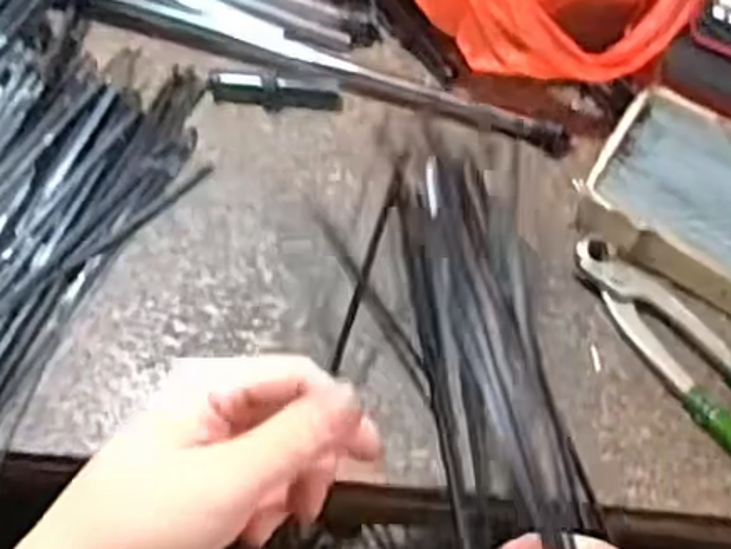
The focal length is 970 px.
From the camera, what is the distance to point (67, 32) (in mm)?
579

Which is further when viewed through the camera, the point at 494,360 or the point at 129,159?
the point at 129,159

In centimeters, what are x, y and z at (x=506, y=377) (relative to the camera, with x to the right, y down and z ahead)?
(6.9, 5.0, 47.0)

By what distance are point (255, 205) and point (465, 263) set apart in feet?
0.42

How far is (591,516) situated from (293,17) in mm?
329

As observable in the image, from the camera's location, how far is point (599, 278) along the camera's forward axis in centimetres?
50.9

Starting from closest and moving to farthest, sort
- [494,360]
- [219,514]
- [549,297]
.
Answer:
1. [219,514]
2. [494,360]
3. [549,297]

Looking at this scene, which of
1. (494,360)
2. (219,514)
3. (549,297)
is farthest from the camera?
(549,297)

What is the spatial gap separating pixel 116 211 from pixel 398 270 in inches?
6.32

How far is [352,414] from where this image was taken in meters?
0.32

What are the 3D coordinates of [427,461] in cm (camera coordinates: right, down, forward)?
(3.0, 9.2, 47.3)

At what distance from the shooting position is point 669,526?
0.50 metres

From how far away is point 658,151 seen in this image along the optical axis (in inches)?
20.71

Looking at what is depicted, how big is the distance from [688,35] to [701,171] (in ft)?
0.24

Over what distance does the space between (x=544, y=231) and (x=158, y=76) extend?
9.41 inches

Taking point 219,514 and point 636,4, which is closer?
point 219,514

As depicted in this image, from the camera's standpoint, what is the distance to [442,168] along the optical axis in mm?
473

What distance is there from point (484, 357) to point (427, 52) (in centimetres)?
20.7

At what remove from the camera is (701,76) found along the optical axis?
1.759 feet

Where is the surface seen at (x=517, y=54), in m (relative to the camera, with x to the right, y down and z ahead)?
(0.082, -0.118, 0.526)

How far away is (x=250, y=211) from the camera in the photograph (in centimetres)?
53.4

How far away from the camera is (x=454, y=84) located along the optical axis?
0.58 meters

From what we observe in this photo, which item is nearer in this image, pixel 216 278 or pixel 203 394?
pixel 203 394
